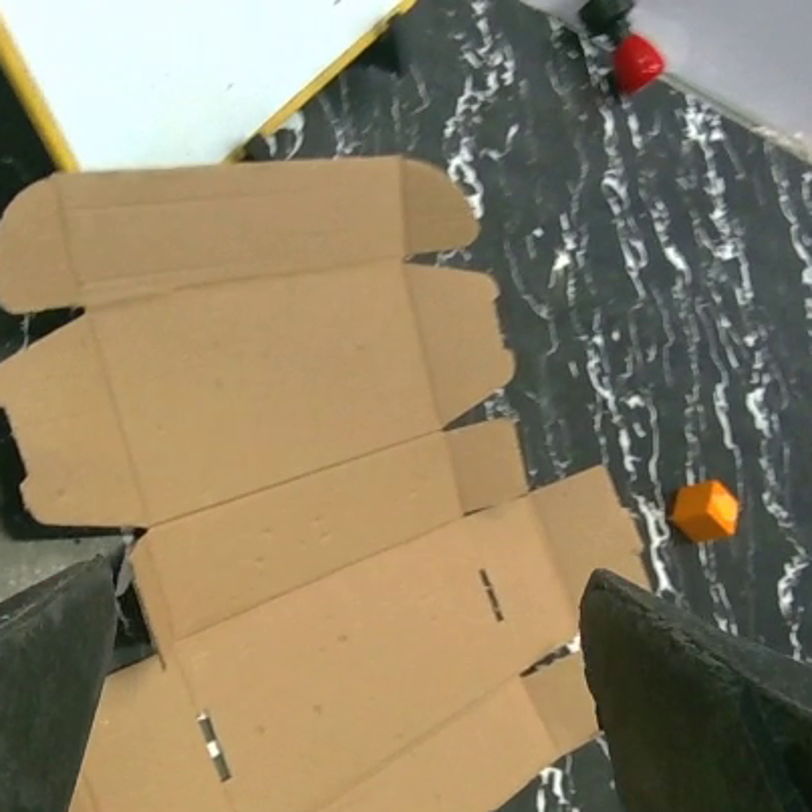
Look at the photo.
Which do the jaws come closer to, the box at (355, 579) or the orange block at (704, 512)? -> The box is the closer one.
